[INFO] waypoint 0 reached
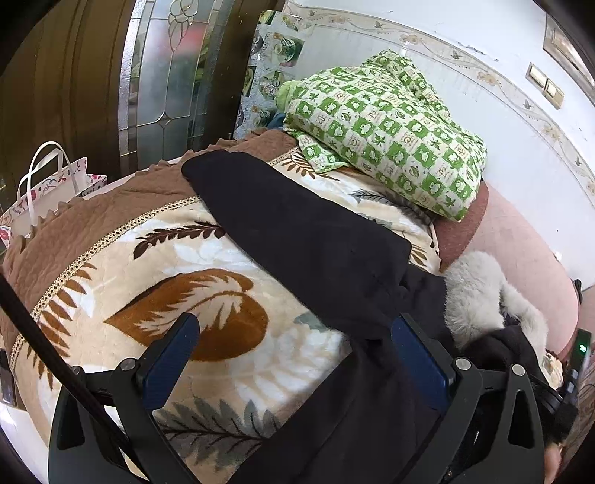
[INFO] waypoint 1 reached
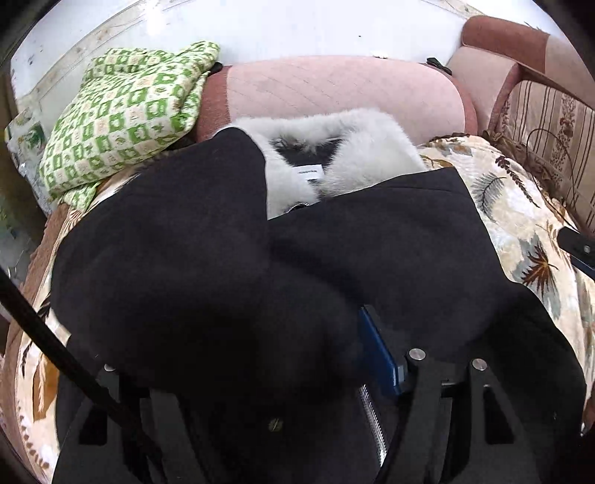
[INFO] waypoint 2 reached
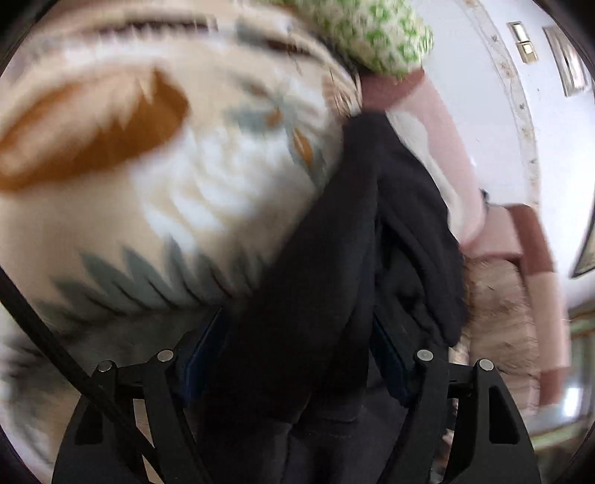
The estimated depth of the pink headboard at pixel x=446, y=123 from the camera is 45.6 centimeters.
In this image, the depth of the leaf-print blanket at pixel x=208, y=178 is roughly 12.4 centimeters.
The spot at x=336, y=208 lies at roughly 14.1 centimeters from the camera.
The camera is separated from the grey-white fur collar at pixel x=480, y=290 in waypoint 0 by 28.8 centimeters.
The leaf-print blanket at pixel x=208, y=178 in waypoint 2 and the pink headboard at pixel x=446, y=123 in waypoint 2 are 64.7 centimeters apart.
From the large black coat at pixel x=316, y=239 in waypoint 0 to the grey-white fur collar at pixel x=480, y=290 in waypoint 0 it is 29.5 centimeters.
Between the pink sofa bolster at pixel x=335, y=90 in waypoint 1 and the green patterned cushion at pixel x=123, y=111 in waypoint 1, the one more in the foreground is the green patterned cushion.
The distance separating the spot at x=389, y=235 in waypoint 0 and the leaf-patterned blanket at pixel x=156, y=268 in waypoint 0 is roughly 30.3 centimeters.
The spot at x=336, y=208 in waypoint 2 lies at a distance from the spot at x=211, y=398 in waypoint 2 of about 12.7 centimeters.
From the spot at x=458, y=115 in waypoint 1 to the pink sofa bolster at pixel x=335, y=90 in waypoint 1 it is 37.1 centimeters.
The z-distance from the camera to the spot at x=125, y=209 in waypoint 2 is 8.5 centimeters.
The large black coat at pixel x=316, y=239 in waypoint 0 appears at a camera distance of 28.7 centimeters.
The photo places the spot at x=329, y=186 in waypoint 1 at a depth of 26.6 centimeters.
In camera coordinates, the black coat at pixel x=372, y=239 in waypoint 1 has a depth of 19.3 centimeters.
